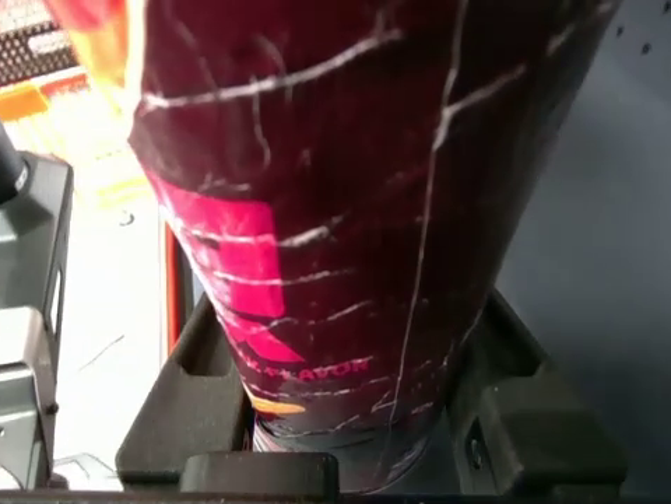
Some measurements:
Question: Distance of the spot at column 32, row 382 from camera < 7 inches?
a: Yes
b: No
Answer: b

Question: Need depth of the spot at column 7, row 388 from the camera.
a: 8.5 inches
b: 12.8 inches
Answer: b

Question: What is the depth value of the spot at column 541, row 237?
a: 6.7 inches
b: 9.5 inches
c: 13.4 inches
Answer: b

